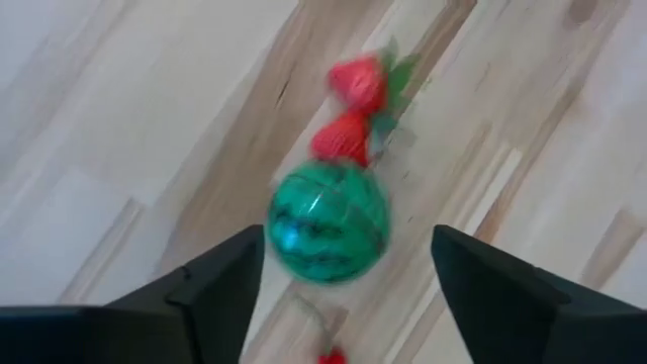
Ignoring sideways offset, the small toy watermelon located at (329,220) is ahead of the fingertips along the approach axis by 28 millimetres.
The left/right gap between the gripper fingers and the small toy watermelon located at (329,220) measures 9 millimetres left.
